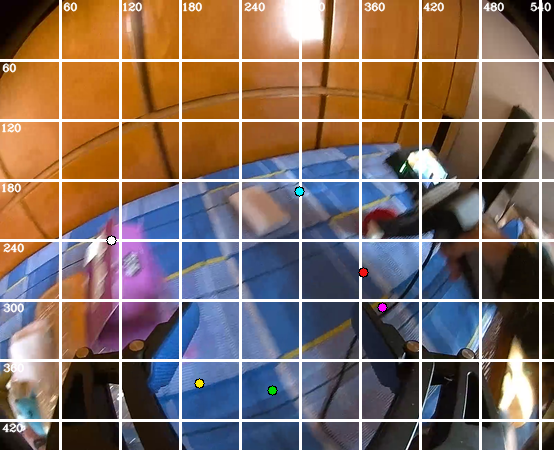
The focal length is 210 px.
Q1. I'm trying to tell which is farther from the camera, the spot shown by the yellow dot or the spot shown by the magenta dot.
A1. spot shown by the magenta dot

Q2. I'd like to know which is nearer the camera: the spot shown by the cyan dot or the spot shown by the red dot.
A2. spot shown by the red dot

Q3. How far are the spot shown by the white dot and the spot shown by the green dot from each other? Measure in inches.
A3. 8.2

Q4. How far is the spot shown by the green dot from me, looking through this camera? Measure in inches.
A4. 7.2

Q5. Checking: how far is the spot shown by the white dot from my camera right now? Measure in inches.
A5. 5.1

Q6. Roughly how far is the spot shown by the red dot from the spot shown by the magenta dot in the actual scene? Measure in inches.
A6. 2.2

